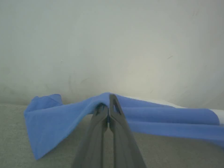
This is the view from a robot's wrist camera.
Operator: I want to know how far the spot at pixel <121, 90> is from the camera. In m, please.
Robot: 0.355
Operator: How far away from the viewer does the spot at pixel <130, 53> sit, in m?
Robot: 0.268
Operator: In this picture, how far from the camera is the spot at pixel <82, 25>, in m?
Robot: 0.217
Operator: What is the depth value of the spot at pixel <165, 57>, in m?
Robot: 0.288
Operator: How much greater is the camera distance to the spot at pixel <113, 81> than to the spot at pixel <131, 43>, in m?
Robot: 0.078
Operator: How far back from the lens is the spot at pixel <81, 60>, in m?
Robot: 0.273
